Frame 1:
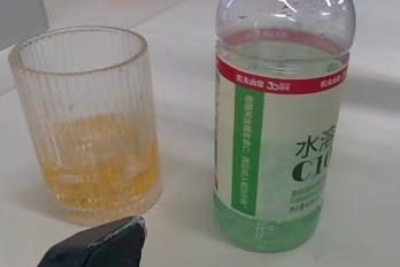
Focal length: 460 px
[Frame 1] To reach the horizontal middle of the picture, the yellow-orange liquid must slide right.
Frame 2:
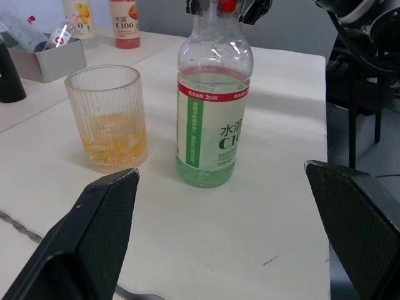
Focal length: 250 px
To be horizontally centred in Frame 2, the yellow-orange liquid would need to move right.
